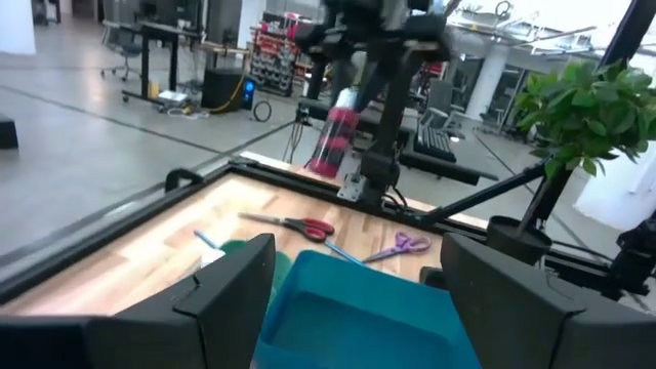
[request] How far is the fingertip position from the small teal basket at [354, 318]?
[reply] 16.0 inches.
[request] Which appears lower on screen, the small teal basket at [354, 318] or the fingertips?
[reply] The small teal basket at [354, 318].
